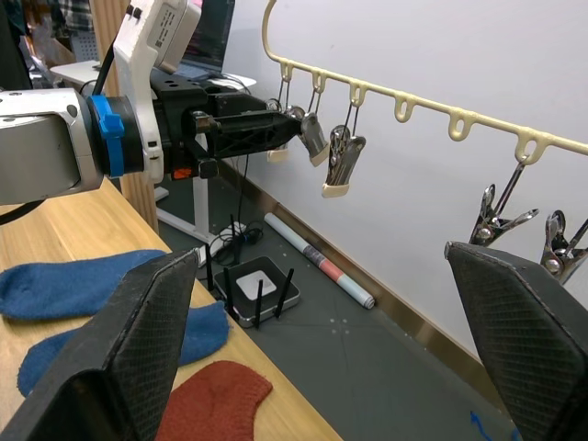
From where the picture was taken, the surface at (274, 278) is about 118.8 cm away.
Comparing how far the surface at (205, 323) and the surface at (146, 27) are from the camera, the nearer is the surface at (146, 27).
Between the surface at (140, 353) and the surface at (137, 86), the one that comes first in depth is the surface at (140, 353).
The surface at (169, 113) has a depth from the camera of 21.0 cm.
